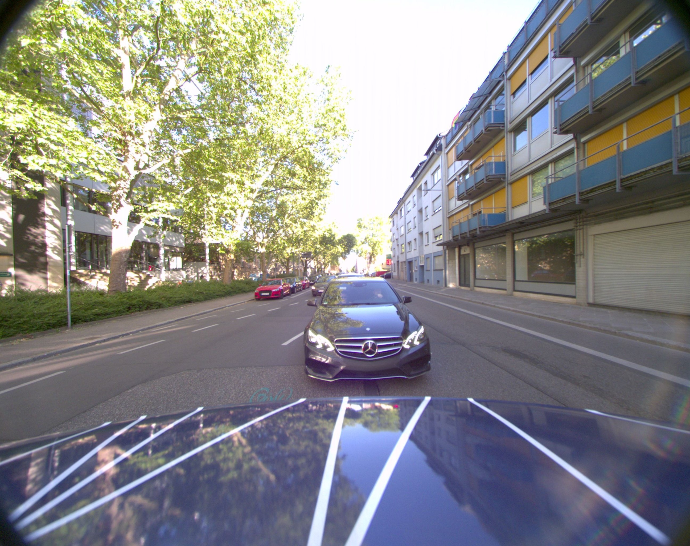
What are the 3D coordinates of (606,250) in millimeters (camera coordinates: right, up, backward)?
(8844, 869, -8248)

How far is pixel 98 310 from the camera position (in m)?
8.67

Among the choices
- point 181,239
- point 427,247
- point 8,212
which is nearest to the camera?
point 8,212

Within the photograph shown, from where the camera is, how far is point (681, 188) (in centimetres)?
626

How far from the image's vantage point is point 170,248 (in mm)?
29435

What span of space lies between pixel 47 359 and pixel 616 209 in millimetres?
16082

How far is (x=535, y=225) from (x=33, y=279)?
25.4 metres

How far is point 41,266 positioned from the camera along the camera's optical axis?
43.3 ft

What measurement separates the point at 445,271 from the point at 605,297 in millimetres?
13410

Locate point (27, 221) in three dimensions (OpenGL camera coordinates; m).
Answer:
(-16.67, 2.81, -12.66)

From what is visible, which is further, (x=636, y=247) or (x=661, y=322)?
(x=636, y=247)

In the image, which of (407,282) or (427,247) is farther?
(407,282)

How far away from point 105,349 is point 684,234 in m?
15.4

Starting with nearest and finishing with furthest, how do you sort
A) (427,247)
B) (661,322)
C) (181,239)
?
(661,322), (427,247), (181,239)

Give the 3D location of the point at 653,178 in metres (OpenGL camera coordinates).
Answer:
(7.34, 2.31, -5.79)

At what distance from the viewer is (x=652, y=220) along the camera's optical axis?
6971 millimetres

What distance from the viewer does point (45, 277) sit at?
43.8ft

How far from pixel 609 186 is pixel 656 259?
2.56 m

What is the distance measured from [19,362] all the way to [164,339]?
2.54 m

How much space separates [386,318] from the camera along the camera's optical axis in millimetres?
3995

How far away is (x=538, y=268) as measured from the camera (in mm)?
16770

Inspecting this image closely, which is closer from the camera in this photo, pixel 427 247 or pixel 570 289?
pixel 570 289

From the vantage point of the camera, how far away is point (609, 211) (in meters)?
7.99
